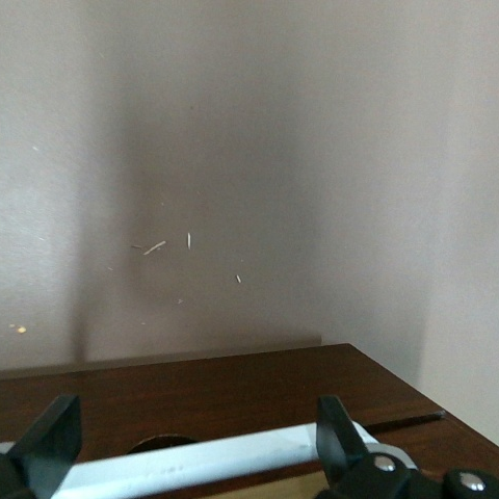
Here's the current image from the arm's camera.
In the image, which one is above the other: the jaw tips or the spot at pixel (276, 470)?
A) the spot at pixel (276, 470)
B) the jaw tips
B)
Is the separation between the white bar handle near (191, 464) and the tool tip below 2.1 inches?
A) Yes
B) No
A)
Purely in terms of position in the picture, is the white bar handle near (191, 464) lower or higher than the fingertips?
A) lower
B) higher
A)
